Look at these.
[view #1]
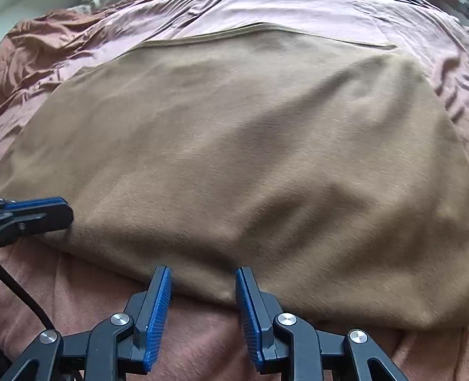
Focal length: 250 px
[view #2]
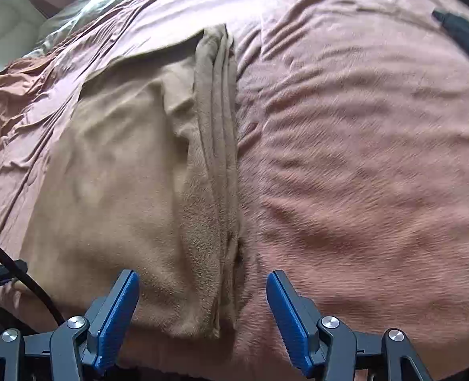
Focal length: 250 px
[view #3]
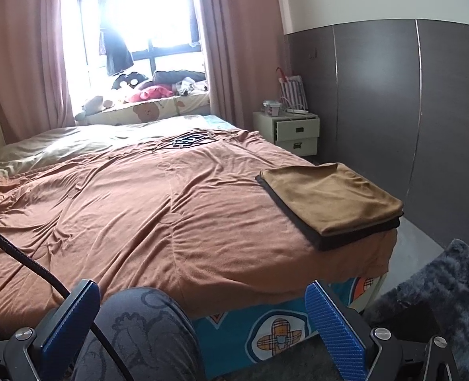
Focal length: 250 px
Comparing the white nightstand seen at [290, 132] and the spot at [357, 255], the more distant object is the white nightstand seen at [290, 132].
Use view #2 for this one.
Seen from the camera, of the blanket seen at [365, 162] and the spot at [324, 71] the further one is the spot at [324, 71].
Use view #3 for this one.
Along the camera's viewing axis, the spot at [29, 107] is 146.0 cm out.
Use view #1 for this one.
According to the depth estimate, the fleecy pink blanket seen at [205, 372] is 11.3 cm from the camera.
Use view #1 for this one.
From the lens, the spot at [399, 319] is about 10.5 cm away.
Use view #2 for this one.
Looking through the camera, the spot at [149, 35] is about 43.5 cm away.
